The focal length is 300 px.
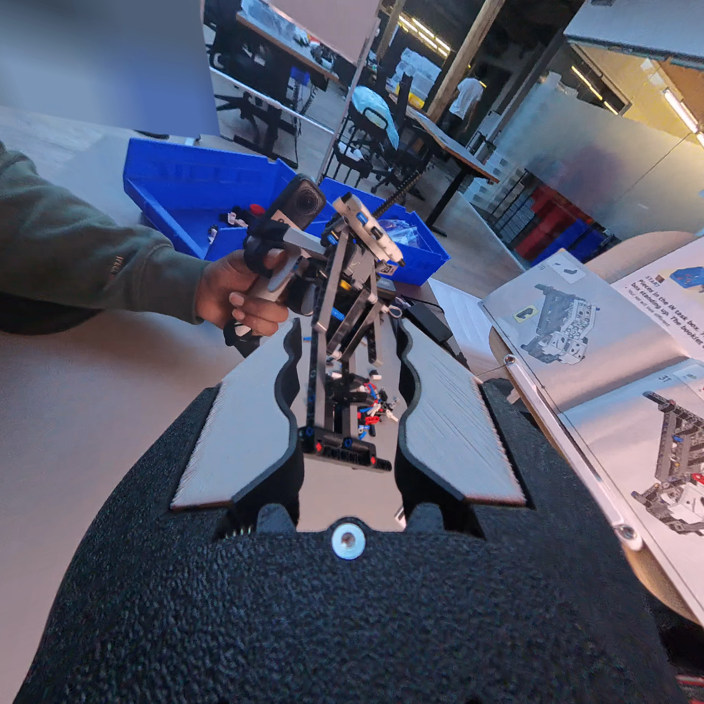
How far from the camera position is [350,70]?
7.429 feet

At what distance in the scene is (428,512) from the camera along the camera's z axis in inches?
2.35

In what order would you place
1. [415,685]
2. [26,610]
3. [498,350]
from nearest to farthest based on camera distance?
1. [415,685]
2. [26,610]
3. [498,350]

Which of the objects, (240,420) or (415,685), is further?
(240,420)

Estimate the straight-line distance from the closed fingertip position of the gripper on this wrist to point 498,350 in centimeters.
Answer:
31.7

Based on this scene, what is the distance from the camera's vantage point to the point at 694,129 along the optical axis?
3072mm

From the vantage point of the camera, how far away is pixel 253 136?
2644 mm

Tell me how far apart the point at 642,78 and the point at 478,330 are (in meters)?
4.844

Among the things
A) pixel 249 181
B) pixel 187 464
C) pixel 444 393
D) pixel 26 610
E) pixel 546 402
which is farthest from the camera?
pixel 249 181

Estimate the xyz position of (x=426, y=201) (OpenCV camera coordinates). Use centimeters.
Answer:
(104.7, -211.7, 414.4)

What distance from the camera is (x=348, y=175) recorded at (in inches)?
123.90

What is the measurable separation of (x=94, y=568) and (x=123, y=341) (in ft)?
1.182

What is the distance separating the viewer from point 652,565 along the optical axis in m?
0.254

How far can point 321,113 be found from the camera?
3548mm

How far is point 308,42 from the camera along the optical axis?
246.3 cm

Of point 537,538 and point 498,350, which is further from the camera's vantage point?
point 498,350

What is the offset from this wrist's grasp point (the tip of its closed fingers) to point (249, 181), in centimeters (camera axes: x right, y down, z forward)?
(-20.5, -32.8, 44.1)

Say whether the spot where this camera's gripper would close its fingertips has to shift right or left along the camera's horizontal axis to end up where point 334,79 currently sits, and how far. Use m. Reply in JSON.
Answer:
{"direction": "left", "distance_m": 0.131}

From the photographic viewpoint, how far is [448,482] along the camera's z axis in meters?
0.066

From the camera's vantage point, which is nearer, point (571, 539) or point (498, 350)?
point (571, 539)

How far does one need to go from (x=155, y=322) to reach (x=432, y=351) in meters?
0.381

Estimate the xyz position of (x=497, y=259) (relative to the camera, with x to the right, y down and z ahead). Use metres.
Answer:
(1.990, -1.262, 4.042)

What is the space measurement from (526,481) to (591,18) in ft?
22.346

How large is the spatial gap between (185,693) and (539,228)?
18.533 ft

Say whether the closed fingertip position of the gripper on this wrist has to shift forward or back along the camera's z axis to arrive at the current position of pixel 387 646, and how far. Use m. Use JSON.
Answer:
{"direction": "back", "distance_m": 0.112}

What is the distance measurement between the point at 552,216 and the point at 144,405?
5.506m

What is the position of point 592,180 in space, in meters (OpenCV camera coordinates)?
(3.029, -2.152, 3.717)
